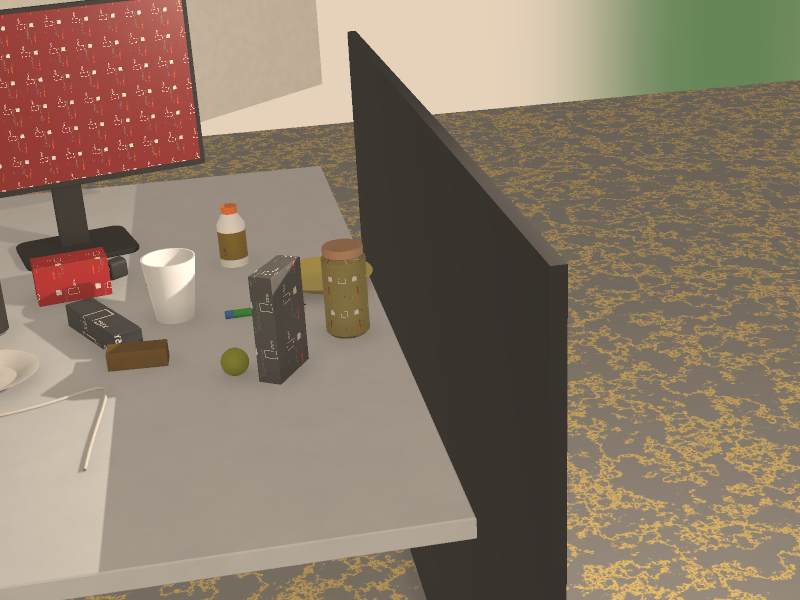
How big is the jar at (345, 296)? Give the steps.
True span ≈ 15.9 cm
Edges: (341, 239), (349, 338)
Span in the image = sqrt((349 - 341)^2 + (338 - 239)^2) = 99 px
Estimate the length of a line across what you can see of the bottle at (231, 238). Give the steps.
True span ≈ 12.1 cm
Edges: (228, 203), (235, 267)
Span in the image = sqrt((235 - 228)^2 + (267 - 203)^2) = 64 px
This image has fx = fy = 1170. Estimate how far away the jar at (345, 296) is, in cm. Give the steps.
Depth = focal length * true span / span in the image = 1170 * 15.9 / 99 = 187.9 cm
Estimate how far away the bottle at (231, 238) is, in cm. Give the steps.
Depth = focal length * true span / span in the image = 1170 * 12.1 / 64 = 221.2 cm
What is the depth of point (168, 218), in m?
2.50
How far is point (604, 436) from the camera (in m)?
3.12
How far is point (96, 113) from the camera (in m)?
2.26
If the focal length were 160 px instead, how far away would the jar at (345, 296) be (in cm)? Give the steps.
Depth = focal length * true span / span in the image = 160 * 15.9 / 99 = 25.7 cm
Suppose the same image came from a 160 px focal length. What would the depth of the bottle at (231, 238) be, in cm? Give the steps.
Depth = focal length * true span / span in the image = 160 * 12.1 / 64 = 30.2 cm
